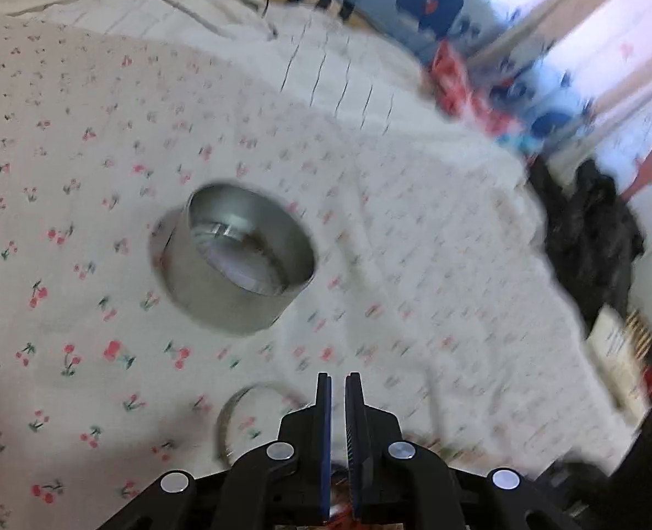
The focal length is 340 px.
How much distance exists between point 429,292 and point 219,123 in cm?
29.6

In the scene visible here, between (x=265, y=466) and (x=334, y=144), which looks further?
(x=334, y=144)

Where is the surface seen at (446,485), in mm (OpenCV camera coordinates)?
(27, 48, 60)

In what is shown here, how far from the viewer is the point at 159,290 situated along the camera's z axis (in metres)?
0.199

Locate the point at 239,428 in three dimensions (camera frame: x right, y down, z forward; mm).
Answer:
(-51, 93, 176)

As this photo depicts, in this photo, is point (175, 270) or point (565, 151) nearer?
point (175, 270)

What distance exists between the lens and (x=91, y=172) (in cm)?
20.0

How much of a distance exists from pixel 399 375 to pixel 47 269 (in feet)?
0.898

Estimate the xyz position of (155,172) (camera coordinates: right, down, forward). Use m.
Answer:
(-0.136, -0.076, 0.242)

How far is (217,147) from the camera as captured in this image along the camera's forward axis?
0.998ft

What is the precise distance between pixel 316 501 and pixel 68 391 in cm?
15.0

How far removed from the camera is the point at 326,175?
0.389 m

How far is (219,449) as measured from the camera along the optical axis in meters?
0.162

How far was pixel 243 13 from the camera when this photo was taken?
51.9cm

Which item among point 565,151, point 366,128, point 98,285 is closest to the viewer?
point 98,285

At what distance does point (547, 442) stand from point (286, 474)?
45.9 centimetres

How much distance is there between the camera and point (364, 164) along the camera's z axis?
44.0 centimetres

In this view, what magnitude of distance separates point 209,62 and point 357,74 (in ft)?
0.980

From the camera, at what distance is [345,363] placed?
258 mm

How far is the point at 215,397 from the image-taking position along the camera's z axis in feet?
0.589

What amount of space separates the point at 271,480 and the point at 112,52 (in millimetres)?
454

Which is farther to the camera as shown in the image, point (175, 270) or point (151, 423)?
point (175, 270)

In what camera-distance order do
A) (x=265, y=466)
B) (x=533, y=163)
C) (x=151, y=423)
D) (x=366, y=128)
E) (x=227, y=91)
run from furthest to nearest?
(x=533, y=163), (x=366, y=128), (x=227, y=91), (x=151, y=423), (x=265, y=466)
